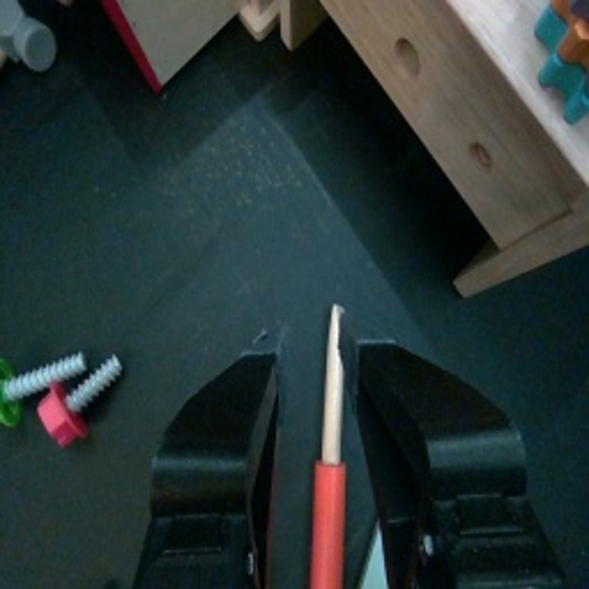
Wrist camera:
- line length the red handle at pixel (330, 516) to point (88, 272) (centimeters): 21.1
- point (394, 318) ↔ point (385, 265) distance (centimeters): 2.9
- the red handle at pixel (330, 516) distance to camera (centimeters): 22.1
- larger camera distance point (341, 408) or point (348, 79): point (348, 79)
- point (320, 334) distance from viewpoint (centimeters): 25.0
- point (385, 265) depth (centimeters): 25.5
